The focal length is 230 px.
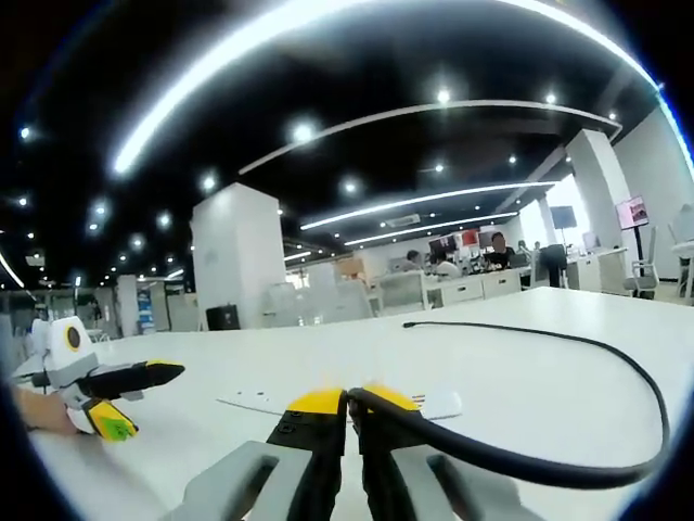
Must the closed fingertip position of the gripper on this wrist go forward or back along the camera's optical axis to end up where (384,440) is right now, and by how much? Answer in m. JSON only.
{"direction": "back", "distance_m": 0.056}

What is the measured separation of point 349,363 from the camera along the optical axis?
365mm

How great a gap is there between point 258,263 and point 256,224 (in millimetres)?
564

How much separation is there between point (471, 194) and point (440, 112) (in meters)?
2.745

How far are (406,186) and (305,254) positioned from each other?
266.3 cm

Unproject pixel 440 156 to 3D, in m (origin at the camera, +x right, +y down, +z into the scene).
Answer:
(1.563, -2.059, 3.369)

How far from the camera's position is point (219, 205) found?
270.5 cm

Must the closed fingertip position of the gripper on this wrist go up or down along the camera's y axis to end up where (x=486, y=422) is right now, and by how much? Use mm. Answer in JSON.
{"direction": "down", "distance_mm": 63}

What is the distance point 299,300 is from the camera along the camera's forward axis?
1.054m

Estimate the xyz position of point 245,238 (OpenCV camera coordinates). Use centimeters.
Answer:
(-135.5, -49.3, 274.7)

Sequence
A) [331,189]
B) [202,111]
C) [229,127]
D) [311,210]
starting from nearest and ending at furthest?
1. [202,111]
2. [229,127]
3. [331,189]
4. [311,210]

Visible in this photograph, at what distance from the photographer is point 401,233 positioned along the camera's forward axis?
206.24 inches

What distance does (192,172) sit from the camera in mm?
2605

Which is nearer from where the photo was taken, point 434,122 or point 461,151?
point 434,122

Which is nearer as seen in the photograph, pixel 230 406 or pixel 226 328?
pixel 230 406

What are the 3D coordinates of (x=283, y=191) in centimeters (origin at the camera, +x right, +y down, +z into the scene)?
(-123.5, -157.2, 395.3)

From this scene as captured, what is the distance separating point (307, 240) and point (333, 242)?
583 mm

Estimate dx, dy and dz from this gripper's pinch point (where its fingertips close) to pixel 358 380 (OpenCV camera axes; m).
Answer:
(0.000, 0.084, 0.159)

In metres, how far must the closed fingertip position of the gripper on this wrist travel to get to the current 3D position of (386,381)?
0.165

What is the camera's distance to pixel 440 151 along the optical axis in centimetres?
320.6

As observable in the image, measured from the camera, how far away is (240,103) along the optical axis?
5.631 ft

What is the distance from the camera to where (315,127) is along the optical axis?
2.441m

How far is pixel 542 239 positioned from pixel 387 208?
13.004 ft

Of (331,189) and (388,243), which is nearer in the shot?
(331,189)

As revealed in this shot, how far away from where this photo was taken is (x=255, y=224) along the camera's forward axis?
9.730ft

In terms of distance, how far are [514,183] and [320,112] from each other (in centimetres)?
442.6

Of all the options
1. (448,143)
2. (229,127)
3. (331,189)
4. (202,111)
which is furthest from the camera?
(331,189)
